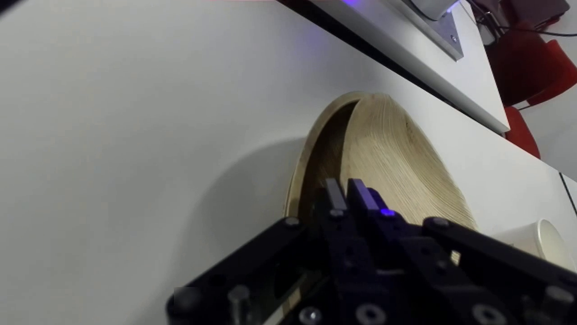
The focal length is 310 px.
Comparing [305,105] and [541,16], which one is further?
[541,16]

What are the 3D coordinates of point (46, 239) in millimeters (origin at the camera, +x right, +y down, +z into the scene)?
(-114, 37, 149)

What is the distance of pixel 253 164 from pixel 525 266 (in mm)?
175

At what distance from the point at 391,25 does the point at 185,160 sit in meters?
0.37

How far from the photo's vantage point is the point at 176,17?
0.794 ft

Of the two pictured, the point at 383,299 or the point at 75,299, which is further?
the point at 75,299

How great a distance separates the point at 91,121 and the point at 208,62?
0.326 ft

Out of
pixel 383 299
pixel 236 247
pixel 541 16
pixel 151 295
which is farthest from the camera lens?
pixel 541 16

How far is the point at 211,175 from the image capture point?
211 millimetres

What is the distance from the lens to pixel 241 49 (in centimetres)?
27.2

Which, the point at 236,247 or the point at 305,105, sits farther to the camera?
the point at 305,105

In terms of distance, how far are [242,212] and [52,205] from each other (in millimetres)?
107

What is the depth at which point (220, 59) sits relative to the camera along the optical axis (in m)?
0.25

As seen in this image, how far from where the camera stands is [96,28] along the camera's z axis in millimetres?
200

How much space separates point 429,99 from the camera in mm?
470

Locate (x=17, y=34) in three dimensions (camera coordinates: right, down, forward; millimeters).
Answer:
(-148, -71, 172)

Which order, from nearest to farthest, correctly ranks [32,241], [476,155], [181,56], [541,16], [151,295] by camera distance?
[32,241] < [151,295] < [181,56] < [476,155] < [541,16]

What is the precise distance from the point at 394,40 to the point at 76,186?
1.358 feet

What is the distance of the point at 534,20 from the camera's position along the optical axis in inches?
88.49

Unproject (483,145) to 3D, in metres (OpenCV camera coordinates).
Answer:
(0.345, -0.029, 0.535)

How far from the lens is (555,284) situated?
86 mm

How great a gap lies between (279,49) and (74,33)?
0.17 metres

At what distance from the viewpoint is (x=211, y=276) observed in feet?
0.30
